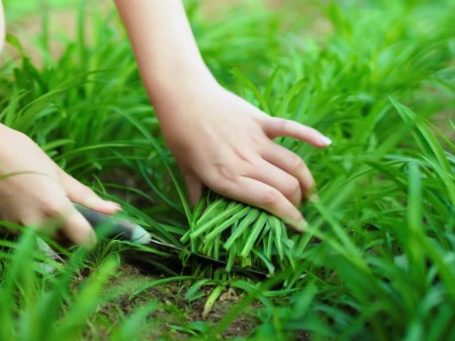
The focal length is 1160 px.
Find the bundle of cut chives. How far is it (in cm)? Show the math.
Location: (238, 234)
Opposite edges: (192, 219), (292, 251)
Size in pixels = sqrt((292 - 192)**2 + (251 - 219)**2) = 105 px
True size ~ 11.0 cm
Depth = focal length * true size / size in pixels = 1160 * 11.0 / 105 = 121.5 cm
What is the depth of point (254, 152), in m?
1.227
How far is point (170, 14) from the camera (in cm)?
129.6
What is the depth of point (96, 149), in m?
1.388
